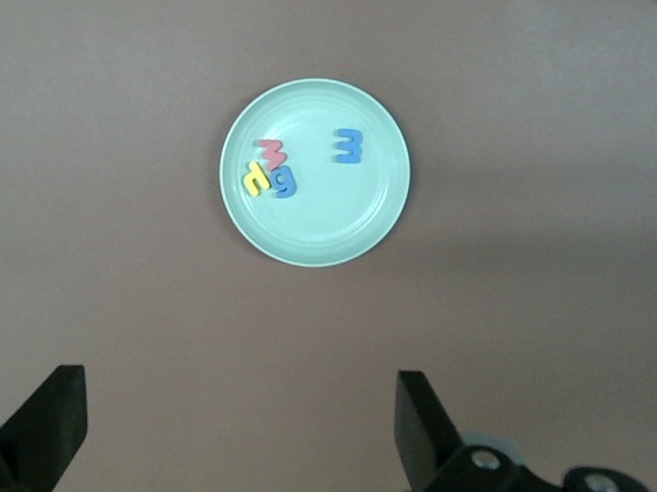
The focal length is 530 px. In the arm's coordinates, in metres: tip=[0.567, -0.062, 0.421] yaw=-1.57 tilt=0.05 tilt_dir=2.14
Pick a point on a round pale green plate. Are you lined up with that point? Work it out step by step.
Round pale green plate: at (344, 205)
Where the gripper would land: (280, 210)
Error right in the image ≈ 0.071 m
Error up in the image ≈ 0.004 m
Image right, in the arm's axes = (cos(yaw), sin(yaw)) = (cos(-1.57), sin(-1.57)) = (0.001, -1.000)
Image up, in the arm's axes = (-sin(yaw), cos(yaw)) = (1.000, 0.001)
Move = error right * image right + error up * image up = 0.071 * (0.001, -1.000) + 0.004 * (1.000, 0.001) = (0.004, -0.071) m
Goal = tip + move = (0.567, -0.062) + (0.004, -0.071) = (0.571, -0.133) m
Length of the move = sqrt(0.004^2 + (-0.071)^2) = 0.071 m
Lined up (within 0.02 m)? 0.071 >= 0.02, so no
